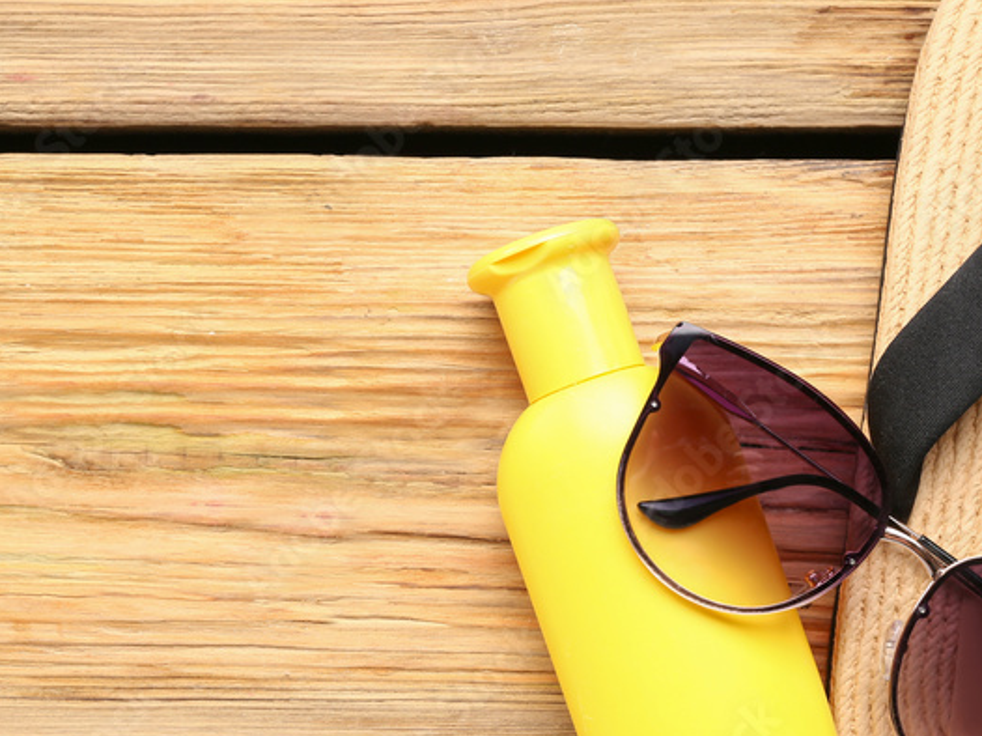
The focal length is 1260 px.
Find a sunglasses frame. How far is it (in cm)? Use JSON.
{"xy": [897, 537], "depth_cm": 29.8}
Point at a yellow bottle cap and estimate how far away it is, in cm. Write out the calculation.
Pixel: (561, 305)
Edges: (534, 234), (585, 380)
Size in the image = √((585 − 534)² + (380 − 234)²) = 155 px
Real size ≈ 3.4 cm
Distance from the camera = focal length × real size / size in the image = 1260 × 3.4 / 155 = 27.6 cm
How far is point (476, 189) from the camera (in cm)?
32.0
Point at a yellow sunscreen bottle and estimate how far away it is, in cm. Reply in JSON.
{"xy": [656, 652], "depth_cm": 28.1}
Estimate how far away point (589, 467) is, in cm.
27.9
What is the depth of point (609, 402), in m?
0.279
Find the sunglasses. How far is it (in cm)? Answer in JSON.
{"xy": [818, 514], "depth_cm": 30.5}
